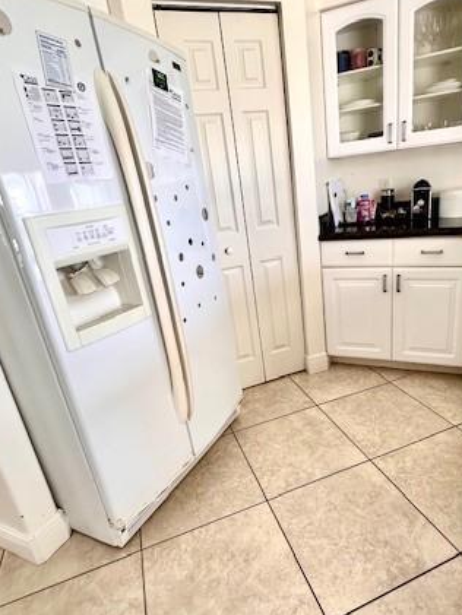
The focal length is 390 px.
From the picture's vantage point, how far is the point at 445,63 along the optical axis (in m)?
2.08

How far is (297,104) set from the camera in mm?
2025

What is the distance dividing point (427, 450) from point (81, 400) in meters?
1.46

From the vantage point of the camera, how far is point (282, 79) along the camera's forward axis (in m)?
2.02

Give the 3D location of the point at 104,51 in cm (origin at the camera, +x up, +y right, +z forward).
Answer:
(79, -38, 127)

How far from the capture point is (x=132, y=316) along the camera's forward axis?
135cm

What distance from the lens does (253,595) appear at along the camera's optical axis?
3.97 feet

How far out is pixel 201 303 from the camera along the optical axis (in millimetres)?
1651

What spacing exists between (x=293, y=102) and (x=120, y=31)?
1000 mm

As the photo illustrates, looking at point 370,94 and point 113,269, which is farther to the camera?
point 370,94

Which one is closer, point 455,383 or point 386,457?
point 386,457

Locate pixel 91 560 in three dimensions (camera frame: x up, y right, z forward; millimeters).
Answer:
(-922, -498, 1439)

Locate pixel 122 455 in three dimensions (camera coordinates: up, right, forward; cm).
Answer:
(-50, -36, 134)

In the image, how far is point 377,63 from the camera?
2.14 meters

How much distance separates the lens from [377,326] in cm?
224

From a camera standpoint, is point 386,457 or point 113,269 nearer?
point 113,269

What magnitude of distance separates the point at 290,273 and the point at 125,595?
5.49 feet

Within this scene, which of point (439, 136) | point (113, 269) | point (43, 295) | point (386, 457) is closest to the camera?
point (43, 295)

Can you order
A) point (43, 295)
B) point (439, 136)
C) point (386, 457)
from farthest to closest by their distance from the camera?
point (439, 136) → point (386, 457) → point (43, 295)

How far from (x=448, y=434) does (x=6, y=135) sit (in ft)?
6.65

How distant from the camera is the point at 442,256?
1956 mm

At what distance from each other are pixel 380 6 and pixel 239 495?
2514 millimetres

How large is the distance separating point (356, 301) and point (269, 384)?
2.46ft
